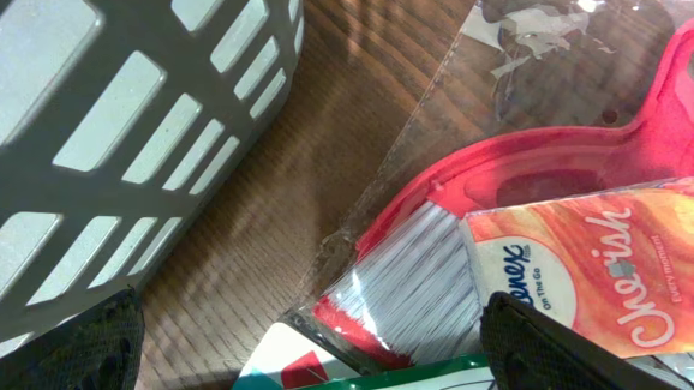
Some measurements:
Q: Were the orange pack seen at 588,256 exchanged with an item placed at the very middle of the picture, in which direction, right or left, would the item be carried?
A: right
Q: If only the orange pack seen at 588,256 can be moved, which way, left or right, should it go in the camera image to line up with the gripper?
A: left
